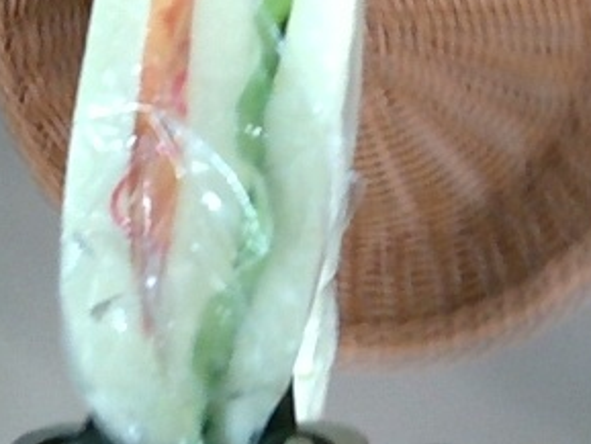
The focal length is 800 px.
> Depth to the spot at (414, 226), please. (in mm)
Approx. 371 mm.
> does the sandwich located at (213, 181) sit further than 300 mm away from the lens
No.
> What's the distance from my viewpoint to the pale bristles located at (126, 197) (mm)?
Not in frame.
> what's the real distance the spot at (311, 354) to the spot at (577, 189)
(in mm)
Approx. 223 mm.
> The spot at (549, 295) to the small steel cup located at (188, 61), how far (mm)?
No small steel cup in this image.
